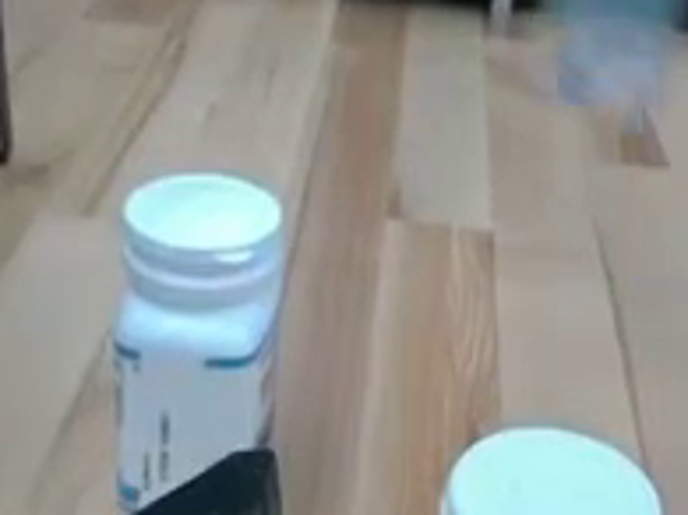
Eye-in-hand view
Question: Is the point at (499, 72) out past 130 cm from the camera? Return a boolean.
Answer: false

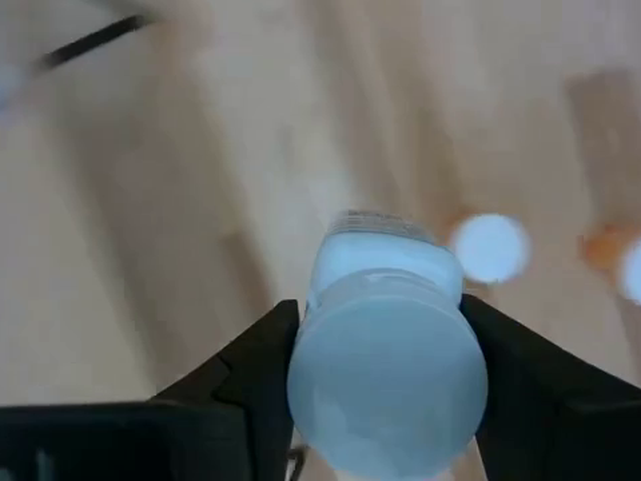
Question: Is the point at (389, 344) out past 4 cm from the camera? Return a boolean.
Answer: true

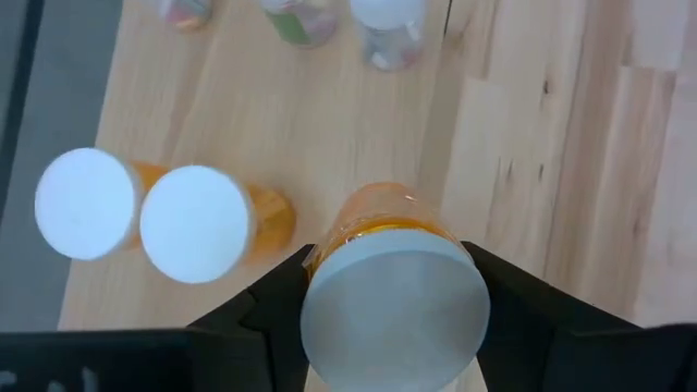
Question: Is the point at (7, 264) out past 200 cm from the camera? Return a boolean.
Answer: false

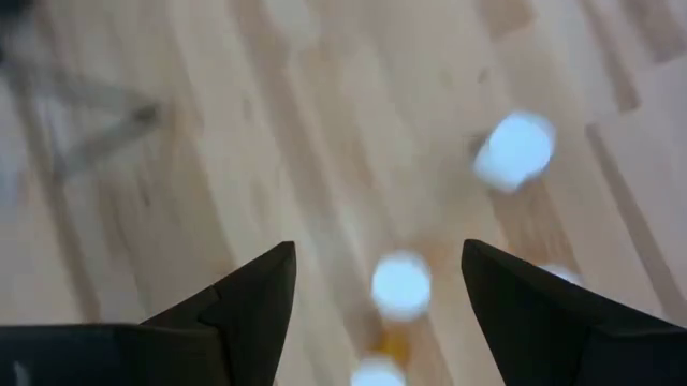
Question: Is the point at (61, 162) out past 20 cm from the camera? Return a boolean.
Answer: true

